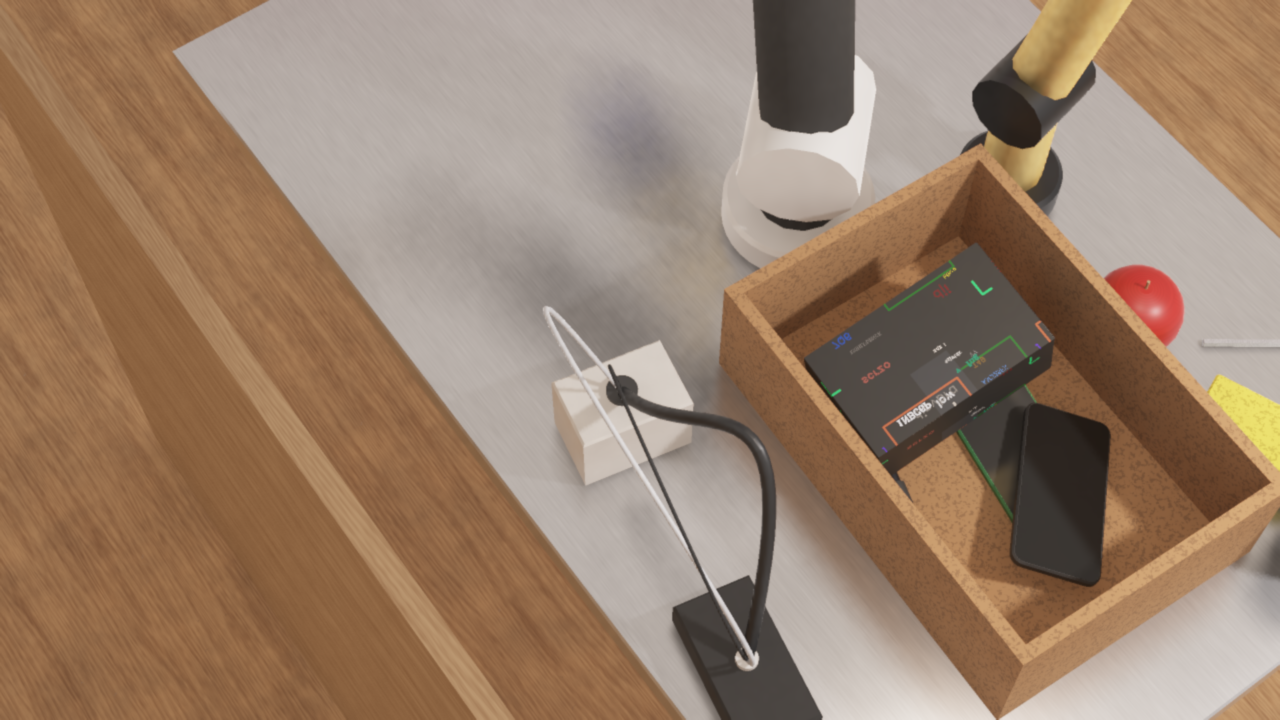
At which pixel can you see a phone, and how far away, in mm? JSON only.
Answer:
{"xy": [1061, 495], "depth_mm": 1586}

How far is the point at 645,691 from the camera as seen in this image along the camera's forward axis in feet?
7.175

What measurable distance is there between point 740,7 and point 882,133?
7.62 inches

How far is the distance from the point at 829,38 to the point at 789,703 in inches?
19.85

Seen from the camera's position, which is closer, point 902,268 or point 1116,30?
point 902,268

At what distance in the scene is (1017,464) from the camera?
1.617 meters

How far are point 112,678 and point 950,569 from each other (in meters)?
1.121

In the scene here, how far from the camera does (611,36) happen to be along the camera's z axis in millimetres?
1852

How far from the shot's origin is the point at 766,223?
67.16 inches

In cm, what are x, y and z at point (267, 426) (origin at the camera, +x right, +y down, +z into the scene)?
(-26.1, 4.7, 137.9)

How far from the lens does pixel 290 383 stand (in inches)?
93.70

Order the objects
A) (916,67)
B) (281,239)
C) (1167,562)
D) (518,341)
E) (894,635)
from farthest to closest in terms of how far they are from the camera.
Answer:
(281,239) → (916,67) → (518,341) → (894,635) → (1167,562)

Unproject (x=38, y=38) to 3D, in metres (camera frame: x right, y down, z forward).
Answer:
(-0.807, -0.431, 2.641)

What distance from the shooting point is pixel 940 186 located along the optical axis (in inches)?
64.34

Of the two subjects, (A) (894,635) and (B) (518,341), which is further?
(B) (518,341)

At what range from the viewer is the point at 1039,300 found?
1.666m

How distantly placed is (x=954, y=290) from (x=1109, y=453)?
0.639 feet

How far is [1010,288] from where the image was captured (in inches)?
61.75
